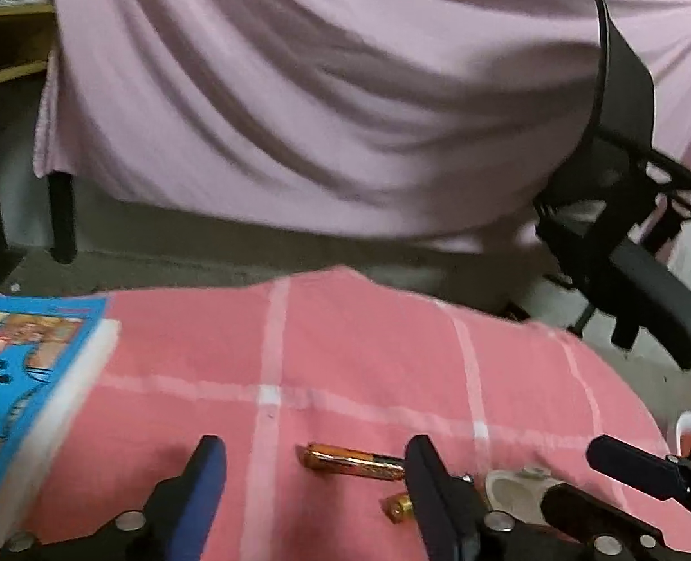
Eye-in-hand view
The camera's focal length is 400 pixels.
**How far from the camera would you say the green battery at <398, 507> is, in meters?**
Approximately 0.128 meters.

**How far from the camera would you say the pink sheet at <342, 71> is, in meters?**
Approximately 0.736 meters.

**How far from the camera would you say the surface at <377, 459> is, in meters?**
Approximately 0.139 meters.

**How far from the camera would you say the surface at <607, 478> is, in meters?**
Approximately 0.172 meters.

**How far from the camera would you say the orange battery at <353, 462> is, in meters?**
Approximately 0.134 meters.

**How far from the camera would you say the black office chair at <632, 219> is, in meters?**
Approximately 0.508 meters.

